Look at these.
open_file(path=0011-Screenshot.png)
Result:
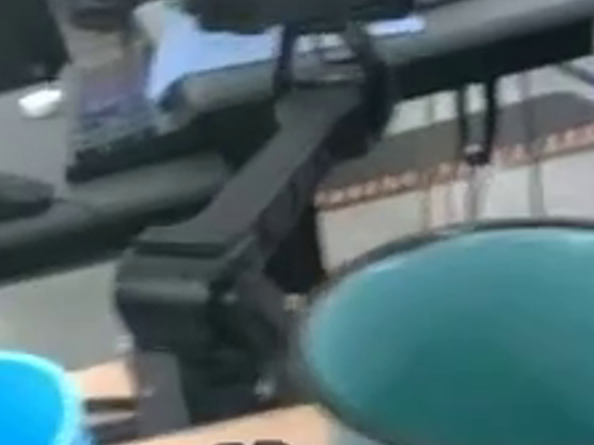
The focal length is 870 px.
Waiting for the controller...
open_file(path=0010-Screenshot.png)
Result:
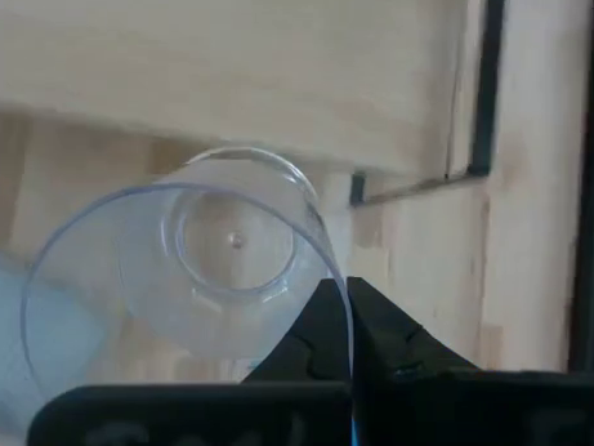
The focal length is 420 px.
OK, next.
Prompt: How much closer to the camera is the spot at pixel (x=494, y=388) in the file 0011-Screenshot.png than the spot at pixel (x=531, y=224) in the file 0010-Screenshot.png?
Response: 121mm

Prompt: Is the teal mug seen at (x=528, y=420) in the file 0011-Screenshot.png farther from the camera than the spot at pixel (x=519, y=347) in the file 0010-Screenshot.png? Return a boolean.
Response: False

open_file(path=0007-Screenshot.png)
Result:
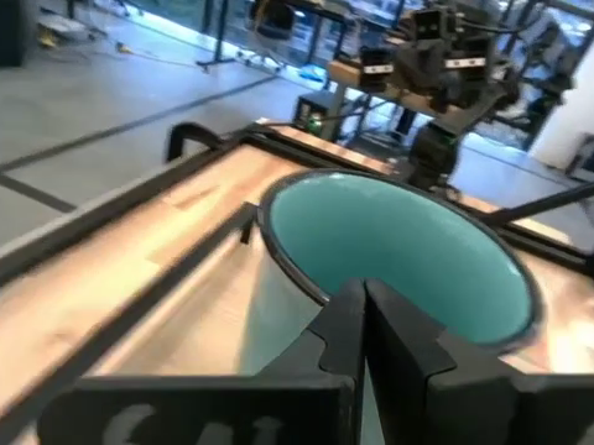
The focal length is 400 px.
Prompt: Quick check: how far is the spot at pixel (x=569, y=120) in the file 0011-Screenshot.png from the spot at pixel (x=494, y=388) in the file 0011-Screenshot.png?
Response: 3160mm

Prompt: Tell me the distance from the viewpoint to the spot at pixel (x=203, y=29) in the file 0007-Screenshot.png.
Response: 4411mm

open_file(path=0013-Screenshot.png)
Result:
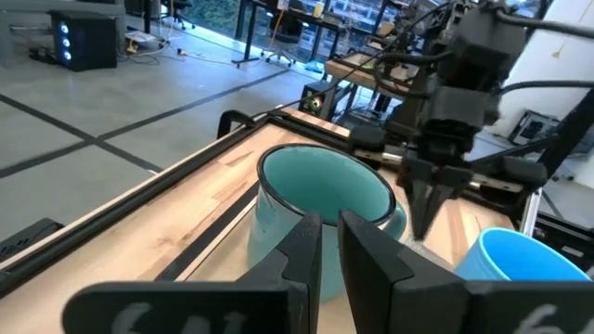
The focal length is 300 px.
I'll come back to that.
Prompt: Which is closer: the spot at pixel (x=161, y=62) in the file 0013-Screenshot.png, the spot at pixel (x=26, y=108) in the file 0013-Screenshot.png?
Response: The spot at pixel (x=26, y=108) in the file 0013-Screenshot.png

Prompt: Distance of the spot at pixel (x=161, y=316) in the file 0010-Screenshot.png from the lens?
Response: 160mm

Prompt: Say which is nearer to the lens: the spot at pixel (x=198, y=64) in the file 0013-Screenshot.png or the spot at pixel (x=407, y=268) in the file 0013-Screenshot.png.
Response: The spot at pixel (x=407, y=268) in the file 0013-Screenshot.png

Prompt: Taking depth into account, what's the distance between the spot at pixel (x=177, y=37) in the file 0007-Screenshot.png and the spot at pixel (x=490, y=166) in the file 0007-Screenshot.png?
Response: 3521mm

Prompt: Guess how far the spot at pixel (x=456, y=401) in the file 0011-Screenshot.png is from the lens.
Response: 272mm

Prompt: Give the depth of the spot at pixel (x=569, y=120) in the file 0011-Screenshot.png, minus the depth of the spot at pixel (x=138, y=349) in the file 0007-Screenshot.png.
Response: 2937mm

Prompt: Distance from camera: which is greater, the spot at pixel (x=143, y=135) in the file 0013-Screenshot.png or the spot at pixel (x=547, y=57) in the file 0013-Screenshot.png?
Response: The spot at pixel (x=547, y=57) in the file 0013-Screenshot.png

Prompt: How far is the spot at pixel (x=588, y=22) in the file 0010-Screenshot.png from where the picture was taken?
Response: 420mm

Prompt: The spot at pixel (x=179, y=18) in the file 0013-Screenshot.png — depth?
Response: 5322mm

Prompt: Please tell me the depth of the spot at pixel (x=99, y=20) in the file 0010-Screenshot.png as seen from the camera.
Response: 192mm

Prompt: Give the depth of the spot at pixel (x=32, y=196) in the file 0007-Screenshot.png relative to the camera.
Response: 1787mm

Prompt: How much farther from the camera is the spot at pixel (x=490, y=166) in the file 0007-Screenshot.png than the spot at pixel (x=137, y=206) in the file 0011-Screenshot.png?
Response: 2785mm

